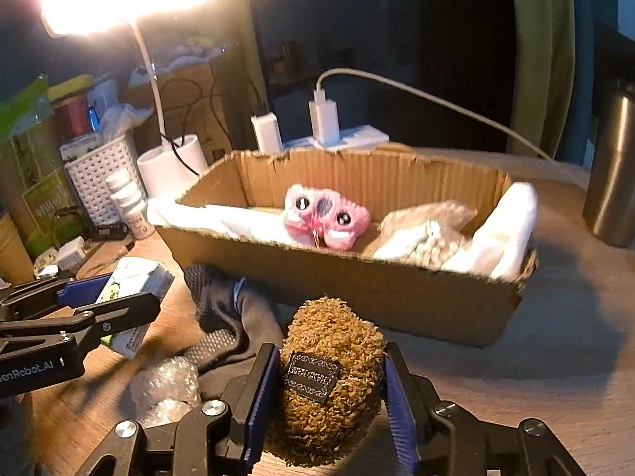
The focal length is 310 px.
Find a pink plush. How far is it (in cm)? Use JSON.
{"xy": [325, 214], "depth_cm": 25.0}
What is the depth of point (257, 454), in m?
0.07
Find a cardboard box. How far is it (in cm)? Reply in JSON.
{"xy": [441, 305], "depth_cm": 15.6}
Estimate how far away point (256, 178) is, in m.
0.30
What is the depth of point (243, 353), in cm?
19.2
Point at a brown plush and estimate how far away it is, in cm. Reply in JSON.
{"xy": [309, 432], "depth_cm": 9.2}
